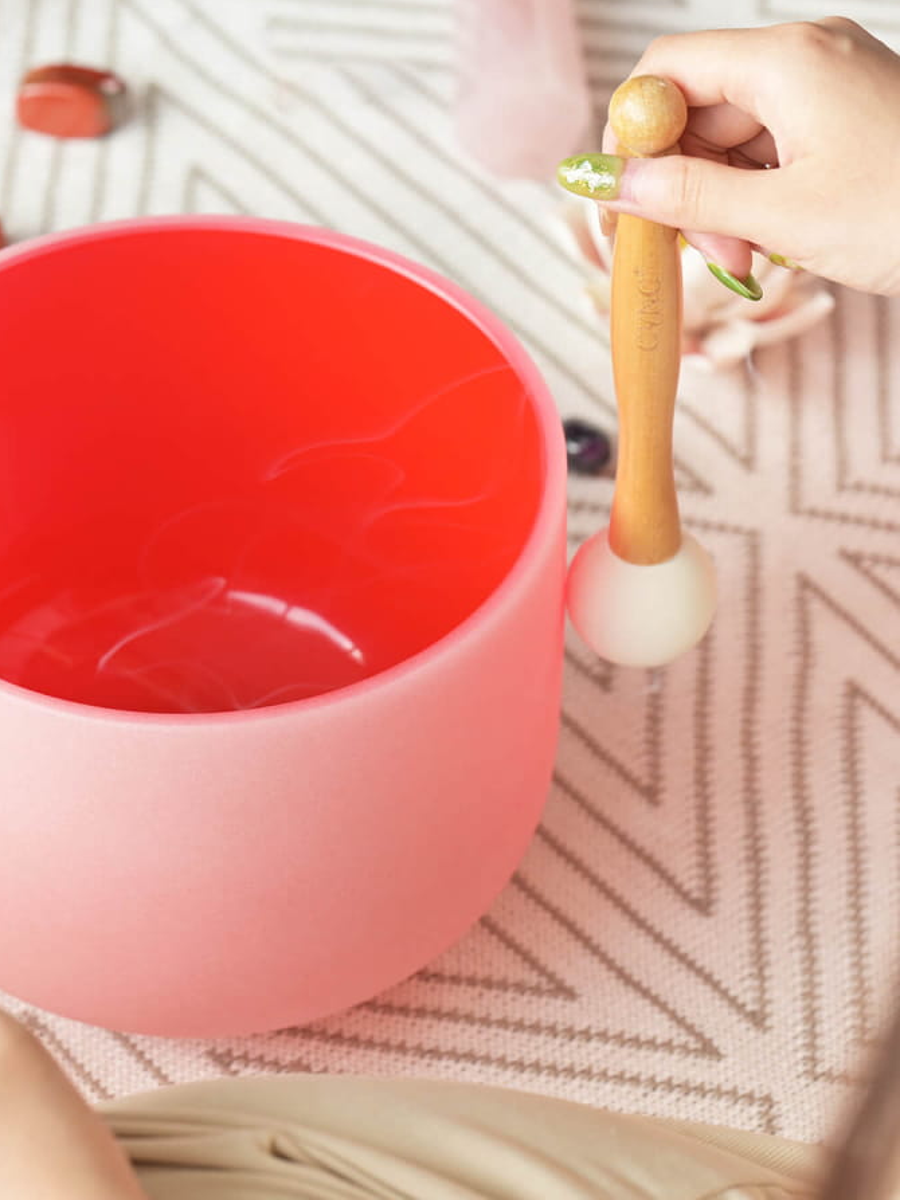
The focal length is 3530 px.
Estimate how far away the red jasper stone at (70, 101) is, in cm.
129.2
